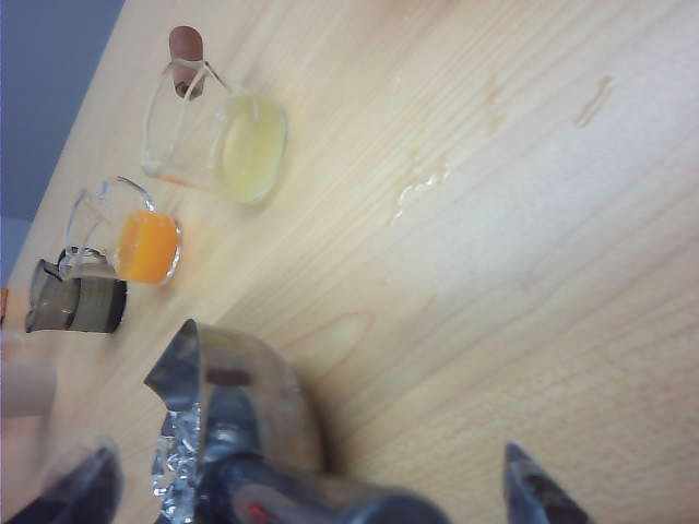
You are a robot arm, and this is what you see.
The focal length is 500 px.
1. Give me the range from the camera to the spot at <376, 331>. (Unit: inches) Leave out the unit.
7.3
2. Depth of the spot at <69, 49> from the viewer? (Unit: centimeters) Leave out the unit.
167.1
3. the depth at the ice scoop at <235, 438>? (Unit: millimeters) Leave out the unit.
150
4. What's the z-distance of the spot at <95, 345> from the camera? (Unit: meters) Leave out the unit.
0.460
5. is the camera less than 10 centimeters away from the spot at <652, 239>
nope
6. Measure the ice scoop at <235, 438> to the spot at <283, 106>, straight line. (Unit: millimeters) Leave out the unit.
181
